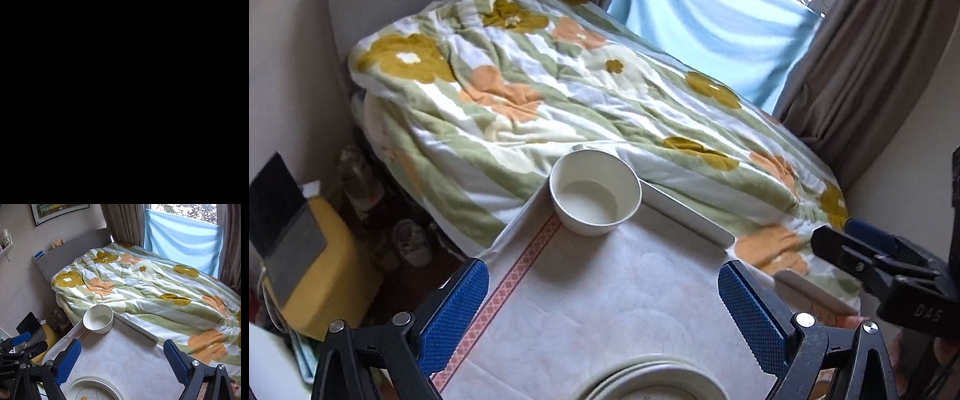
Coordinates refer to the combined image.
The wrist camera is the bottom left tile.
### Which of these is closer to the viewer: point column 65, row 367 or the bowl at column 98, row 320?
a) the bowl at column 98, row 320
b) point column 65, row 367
b

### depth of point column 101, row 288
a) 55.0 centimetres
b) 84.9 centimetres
b

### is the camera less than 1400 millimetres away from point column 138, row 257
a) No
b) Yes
b

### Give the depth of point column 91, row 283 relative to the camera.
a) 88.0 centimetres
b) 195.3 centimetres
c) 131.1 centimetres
a

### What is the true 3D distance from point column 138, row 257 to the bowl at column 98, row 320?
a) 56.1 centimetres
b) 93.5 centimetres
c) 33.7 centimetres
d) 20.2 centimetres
b

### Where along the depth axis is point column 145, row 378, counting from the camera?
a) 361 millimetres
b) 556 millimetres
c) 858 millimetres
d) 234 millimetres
d

